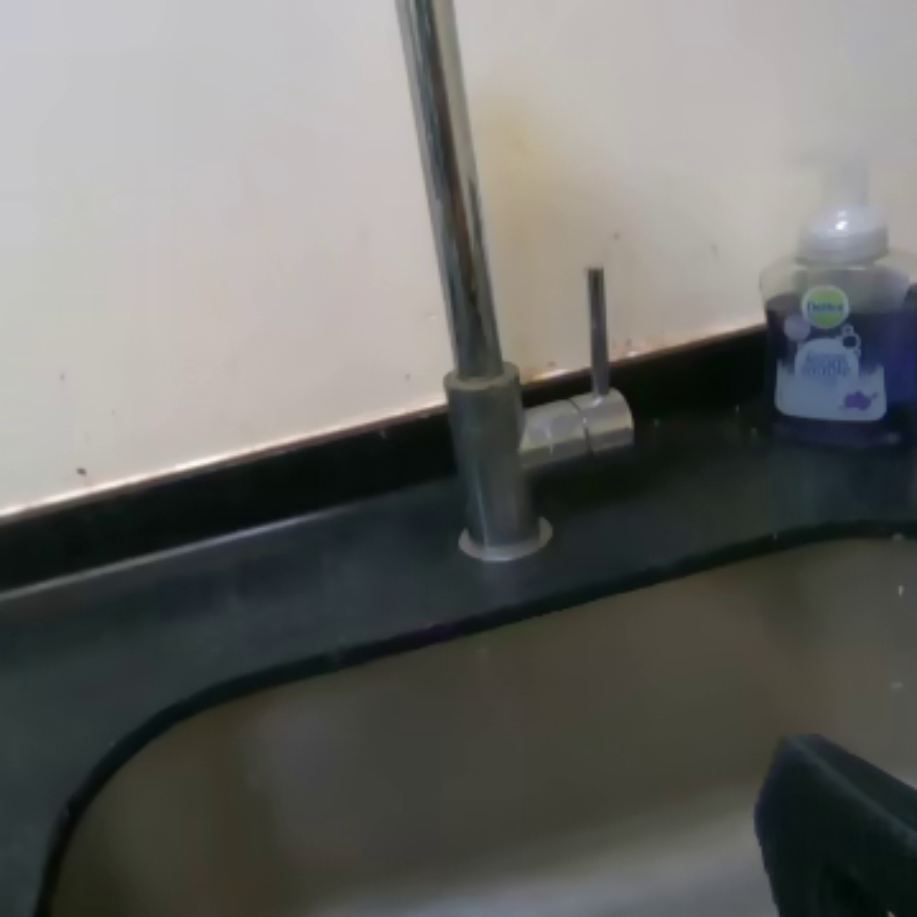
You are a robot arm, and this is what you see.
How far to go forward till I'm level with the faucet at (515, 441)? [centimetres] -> 30.9 centimetres
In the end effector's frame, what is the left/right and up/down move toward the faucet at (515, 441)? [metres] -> right: 0.075 metres and down: 0.112 metres
